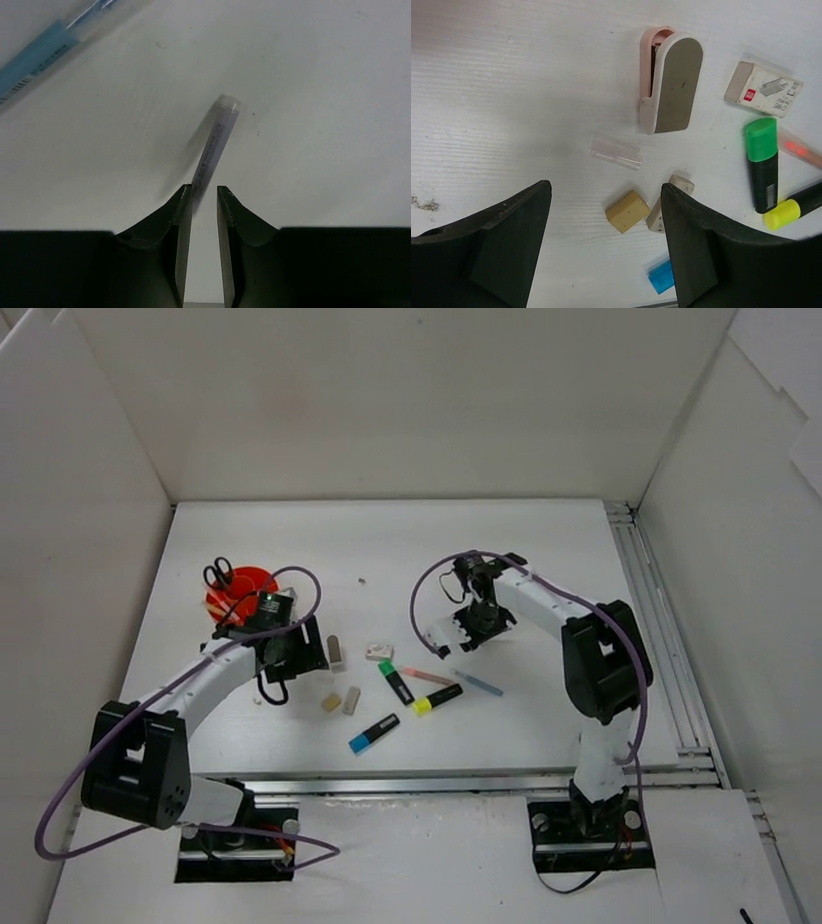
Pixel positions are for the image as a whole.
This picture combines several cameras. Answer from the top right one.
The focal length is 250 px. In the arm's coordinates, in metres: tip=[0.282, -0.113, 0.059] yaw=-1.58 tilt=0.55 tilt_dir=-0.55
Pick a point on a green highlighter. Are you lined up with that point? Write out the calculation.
Green highlighter: pixel (761, 163)
Where the gripper would land: (588, 157)
Error right in the picture: about 0.148 m
Error up in the picture: about -0.016 m
Picture right, in the arm's axes = (cos(yaw), sin(yaw)) = (cos(-1.58), sin(-1.58)) = (-0.009, -1.000)
Picture up, in the arm's axes = (-sin(yaw), cos(yaw)) = (1.000, -0.009)
Move = error right * picture right + error up * picture up = 0.148 * (-0.009, -1.000) + (-0.016) * (1.000, -0.009) = (-0.017, -0.148) m
New position = tip + move = (0.282, -0.113) + (-0.017, -0.148) = (0.265, -0.261) m
Length of the move = sqrt((-0.017)^2 + (-0.148)^2) = 0.149 m
Lined up (within 0.02 m)? 0.149 >= 0.02, so no
